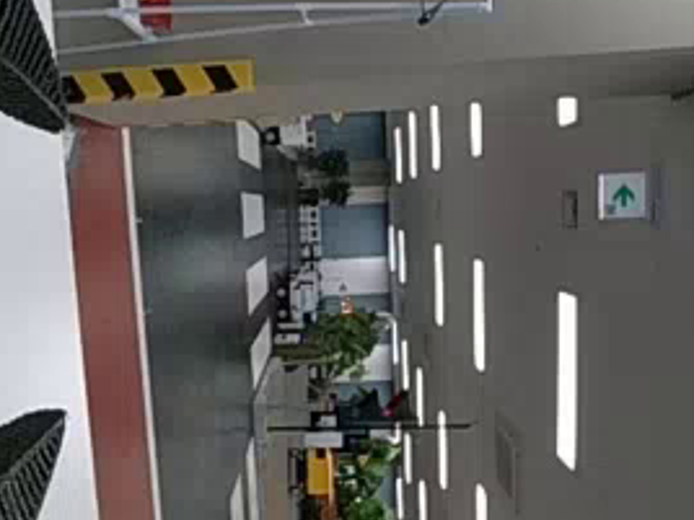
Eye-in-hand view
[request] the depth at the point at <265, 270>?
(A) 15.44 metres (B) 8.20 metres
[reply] B
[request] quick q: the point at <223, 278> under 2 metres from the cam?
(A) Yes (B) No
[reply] B
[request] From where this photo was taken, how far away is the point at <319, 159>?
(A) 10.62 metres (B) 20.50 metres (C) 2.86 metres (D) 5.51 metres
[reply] A
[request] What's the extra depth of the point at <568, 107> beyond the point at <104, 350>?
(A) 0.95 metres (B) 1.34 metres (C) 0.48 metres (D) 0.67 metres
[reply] B
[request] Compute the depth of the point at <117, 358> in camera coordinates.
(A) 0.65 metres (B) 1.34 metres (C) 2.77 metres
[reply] C
